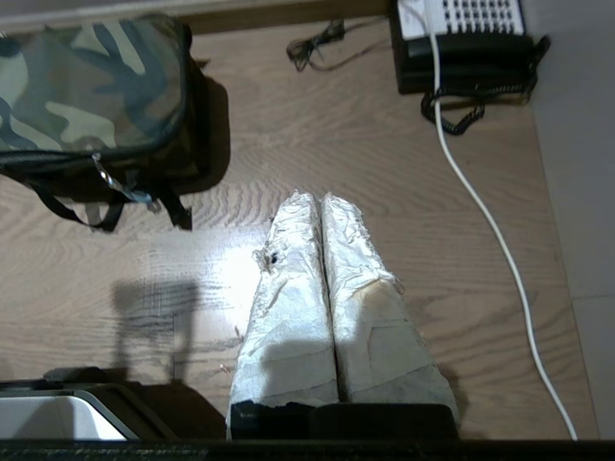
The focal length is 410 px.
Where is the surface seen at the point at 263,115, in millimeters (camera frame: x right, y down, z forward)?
(-76, -195, 700)

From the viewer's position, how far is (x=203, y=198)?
0.67m

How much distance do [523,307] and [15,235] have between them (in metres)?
0.81

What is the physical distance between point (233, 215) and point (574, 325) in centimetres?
53.5

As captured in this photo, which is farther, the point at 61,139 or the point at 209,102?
the point at 209,102

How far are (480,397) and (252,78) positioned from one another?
0.62m

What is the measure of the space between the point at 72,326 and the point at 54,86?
36.0cm

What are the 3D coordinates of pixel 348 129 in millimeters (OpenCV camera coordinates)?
(65, -168, 690)

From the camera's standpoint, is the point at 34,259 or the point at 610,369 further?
the point at 34,259

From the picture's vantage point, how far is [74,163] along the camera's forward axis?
521 millimetres

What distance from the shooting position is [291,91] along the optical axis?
0.71m

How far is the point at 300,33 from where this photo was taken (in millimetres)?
725

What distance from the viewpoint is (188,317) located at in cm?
62.8

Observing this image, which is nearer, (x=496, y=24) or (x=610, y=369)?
(x=610, y=369)

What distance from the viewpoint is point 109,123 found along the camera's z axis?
1.718 ft

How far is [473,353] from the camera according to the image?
61.1 centimetres

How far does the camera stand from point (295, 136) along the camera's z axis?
69.1 centimetres

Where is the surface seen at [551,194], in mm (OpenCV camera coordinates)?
(372, -54, 652)

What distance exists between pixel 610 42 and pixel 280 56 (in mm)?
464

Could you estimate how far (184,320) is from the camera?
627 mm

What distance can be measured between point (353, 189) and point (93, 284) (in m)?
0.44
